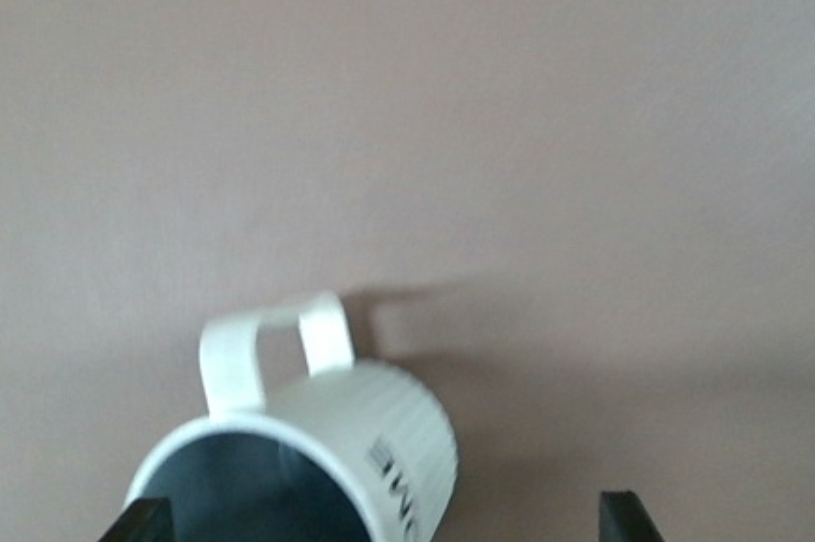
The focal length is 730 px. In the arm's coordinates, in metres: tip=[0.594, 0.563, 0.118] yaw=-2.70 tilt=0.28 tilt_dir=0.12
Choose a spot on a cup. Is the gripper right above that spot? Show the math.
Cup: pixel (296, 529)
Spot straight below the gripper: (491, 386)
Error right in the image ≈ -0.062 m
Error up in the image ≈ -0.044 m
Image right, in the arm's axes = (cos(yaw), sin(yaw)) = (cos(-2.70), sin(-2.70)) = (-0.904, -0.427)
Image up, in the arm's axes = (-sin(yaw), cos(yaw)) = (0.427, -0.904)
Move = error right · image right + error up · image up = -0.062 · (-0.904, -0.427) + (-0.044) · (0.427, -0.904) = (0.037, 0.066) m
Target = tip + move = (0.594, 0.563) + (0.037, 0.066) = (0.631, 0.629) m
Length of the move = √(0.037² + 0.066²) = 0.076 m
Lined up (within 0.02 m)? 0.076 ≥ 0.02, so no
